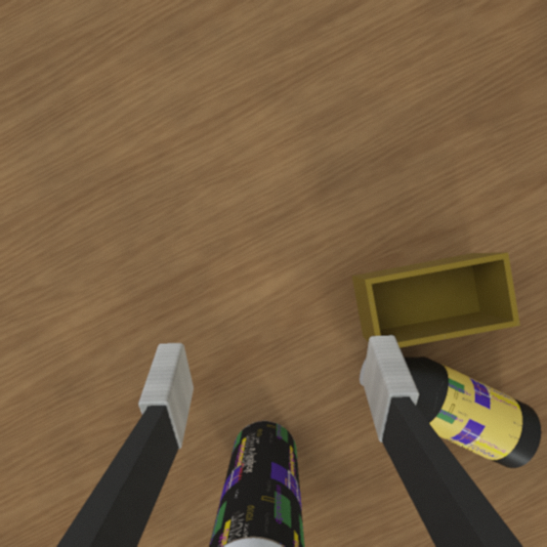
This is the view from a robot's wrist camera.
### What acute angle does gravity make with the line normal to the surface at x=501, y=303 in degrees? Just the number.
90

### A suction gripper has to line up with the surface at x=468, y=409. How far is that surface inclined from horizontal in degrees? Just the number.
14

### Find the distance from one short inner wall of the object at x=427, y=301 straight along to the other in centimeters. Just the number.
9.2

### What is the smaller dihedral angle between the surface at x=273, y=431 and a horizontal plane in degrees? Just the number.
90

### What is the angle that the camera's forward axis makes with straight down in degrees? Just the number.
3

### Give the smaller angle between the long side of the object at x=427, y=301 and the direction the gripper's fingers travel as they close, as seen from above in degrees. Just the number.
9

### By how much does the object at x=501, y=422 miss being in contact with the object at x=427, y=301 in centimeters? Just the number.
0.5

